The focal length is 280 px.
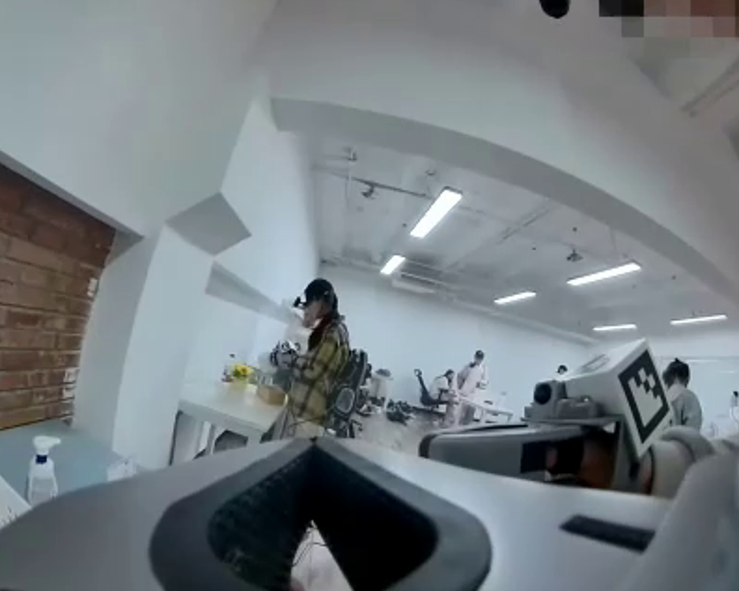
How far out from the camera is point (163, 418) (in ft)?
2.94

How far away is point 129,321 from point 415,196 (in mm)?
3200

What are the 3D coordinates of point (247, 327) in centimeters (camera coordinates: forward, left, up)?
(243.7, 112.8, -29.7)

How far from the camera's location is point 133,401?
70.2 centimetres

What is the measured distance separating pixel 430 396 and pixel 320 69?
5.10 metres

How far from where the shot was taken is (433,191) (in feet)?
10.37

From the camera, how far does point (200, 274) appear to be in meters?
1.04

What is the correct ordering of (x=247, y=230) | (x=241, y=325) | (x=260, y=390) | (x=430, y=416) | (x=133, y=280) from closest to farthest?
(x=133, y=280), (x=247, y=230), (x=260, y=390), (x=241, y=325), (x=430, y=416)

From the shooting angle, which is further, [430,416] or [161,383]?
[430,416]

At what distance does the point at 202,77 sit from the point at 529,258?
455.5cm

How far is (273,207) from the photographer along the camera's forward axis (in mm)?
1989

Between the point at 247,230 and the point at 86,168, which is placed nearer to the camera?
the point at 86,168

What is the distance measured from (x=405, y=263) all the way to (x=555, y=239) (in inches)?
96.09

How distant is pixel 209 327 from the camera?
1.65m

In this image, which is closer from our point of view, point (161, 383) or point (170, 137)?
point (170, 137)

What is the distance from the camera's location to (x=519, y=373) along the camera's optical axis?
5.20 meters

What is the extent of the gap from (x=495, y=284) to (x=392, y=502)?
18.964 feet

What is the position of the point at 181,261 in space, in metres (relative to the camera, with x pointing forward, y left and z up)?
(0.886, 0.682, 0.131)

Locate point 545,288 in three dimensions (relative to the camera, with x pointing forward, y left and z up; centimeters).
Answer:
(491.0, -320.7, 14.6)

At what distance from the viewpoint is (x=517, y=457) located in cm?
15.6

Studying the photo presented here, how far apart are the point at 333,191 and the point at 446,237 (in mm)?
1833

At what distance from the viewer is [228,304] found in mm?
1906

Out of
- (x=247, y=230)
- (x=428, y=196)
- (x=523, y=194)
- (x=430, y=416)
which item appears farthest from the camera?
(x=430, y=416)
